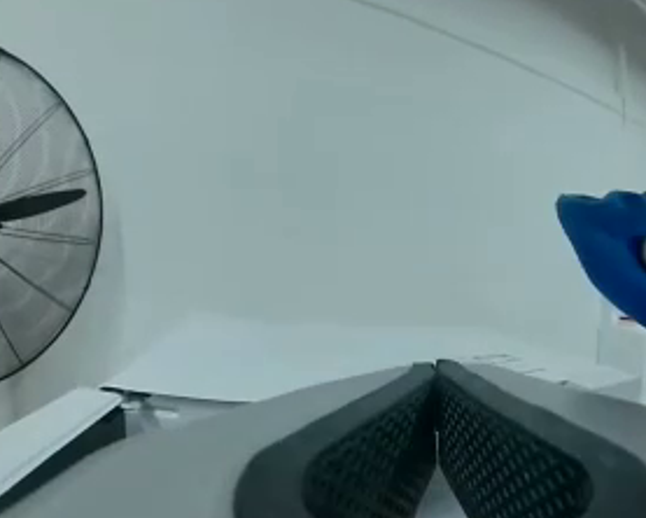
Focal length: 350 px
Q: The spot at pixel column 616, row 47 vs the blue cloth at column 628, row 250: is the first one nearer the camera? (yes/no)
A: No
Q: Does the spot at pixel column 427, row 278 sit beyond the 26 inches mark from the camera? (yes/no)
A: Yes
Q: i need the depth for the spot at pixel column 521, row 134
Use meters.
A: Approx. 1.384 meters
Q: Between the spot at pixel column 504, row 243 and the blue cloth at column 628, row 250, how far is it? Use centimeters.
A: Approx. 134.0 centimeters
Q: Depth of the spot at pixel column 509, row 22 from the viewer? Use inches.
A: Approx. 53.5 inches
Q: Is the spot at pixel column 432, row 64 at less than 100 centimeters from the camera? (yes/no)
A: No
